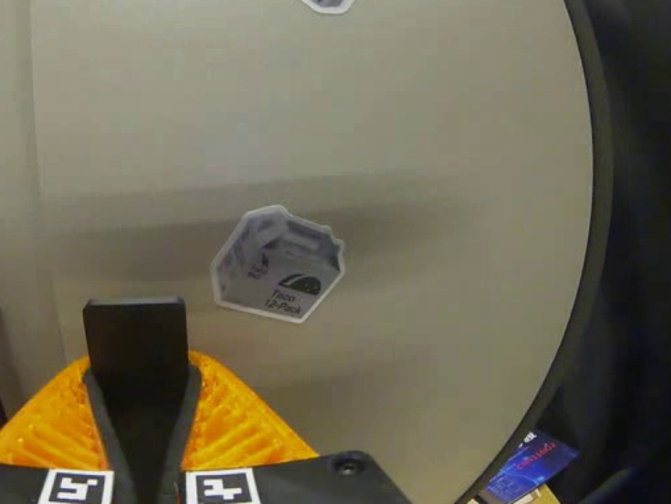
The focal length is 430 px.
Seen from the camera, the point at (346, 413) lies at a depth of 7.9 inches.
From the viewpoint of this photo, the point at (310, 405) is 7.6 inches away.
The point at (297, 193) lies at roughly 6.3 inches from the camera.
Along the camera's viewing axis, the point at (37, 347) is 6.3 inches out.
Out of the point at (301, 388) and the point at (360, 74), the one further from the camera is the point at (301, 388).
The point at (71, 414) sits 3.5 inches from the camera.
